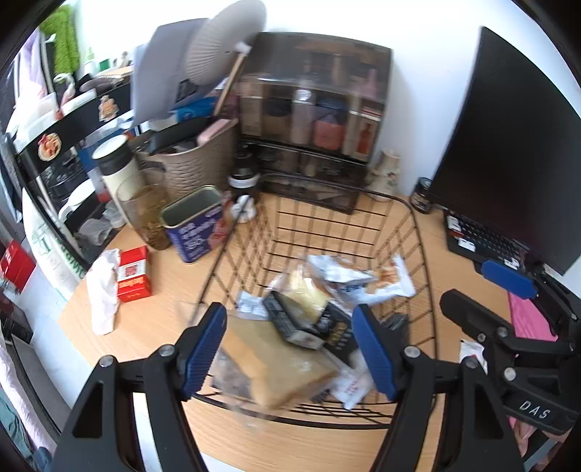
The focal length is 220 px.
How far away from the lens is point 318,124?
0.313 metres

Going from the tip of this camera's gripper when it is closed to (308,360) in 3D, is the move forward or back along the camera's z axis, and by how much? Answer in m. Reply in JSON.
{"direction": "forward", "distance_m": 0.048}

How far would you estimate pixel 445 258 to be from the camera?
36.9 centimetres

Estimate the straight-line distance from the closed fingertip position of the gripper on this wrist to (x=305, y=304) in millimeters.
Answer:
118

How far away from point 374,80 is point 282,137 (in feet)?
0.605

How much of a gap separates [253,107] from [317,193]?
199 millimetres

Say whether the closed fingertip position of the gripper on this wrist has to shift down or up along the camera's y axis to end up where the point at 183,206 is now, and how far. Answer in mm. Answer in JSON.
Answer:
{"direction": "up", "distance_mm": 96}

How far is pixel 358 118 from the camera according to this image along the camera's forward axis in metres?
0.284

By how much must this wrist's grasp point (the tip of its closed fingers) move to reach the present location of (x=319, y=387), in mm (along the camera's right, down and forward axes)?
(28, 88, 35)

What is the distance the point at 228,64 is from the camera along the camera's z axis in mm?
294

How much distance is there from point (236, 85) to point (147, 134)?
19.6 cm

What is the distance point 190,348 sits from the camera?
0.075 metres

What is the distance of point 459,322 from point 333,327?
12.9 centimetres

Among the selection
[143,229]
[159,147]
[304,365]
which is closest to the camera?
[304,365]

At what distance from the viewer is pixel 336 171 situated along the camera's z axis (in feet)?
1.200

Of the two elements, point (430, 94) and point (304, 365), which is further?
point (430, 94)

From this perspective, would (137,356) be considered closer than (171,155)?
Yes

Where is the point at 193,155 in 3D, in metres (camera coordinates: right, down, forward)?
(-0.142, -0.138, 0.296)

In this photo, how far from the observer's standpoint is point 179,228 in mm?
271

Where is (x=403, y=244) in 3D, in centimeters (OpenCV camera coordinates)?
(22.2, -0.5, 38.5)

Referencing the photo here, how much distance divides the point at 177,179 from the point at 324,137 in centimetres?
24.8

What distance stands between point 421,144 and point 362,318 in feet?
1.521

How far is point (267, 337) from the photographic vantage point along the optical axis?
6.83 inches

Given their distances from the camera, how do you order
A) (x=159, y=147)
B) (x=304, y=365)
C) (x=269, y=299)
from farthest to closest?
1. (x=159, y=147)
2. (x=269, y=299)
3. (x=304, y=365)

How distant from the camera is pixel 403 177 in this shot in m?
0.458

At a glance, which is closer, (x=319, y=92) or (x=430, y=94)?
(x=319, y=92)

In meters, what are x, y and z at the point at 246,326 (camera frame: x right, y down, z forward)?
(-0.033, 0.064, 0.169)
